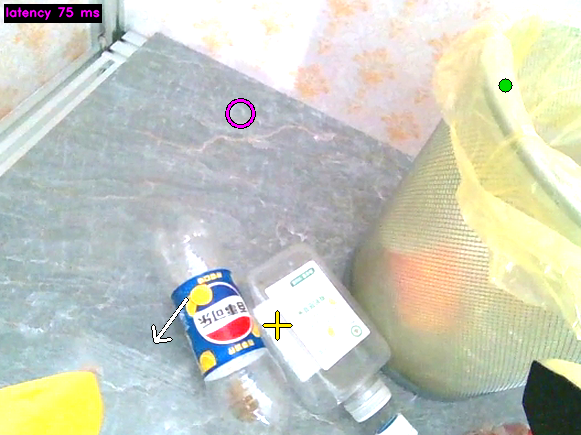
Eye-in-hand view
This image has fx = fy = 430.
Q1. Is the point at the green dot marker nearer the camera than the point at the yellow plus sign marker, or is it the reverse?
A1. The point at the green dot marker.

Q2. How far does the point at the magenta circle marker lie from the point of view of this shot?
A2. 573mm.

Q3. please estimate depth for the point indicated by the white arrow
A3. 384mm.

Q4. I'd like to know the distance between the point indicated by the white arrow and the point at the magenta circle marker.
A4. 315mm.

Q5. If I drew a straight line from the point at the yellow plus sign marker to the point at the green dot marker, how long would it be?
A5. 251mm.

